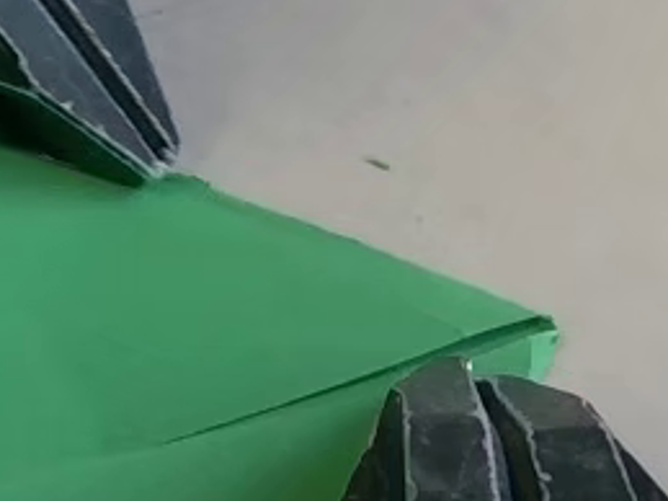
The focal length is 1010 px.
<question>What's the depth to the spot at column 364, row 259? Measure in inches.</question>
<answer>4.6 inches</answer>
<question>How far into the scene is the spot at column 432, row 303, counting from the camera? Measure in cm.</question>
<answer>11.2 centimeters</answer>
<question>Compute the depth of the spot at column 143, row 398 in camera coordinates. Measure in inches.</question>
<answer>4.0 inches</answer>
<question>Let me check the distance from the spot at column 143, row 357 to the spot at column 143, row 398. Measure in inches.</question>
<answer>0.2 inches</answer>
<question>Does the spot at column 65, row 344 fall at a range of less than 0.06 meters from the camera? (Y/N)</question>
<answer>N</answer>
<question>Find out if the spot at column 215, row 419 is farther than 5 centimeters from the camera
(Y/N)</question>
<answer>Y</answer>
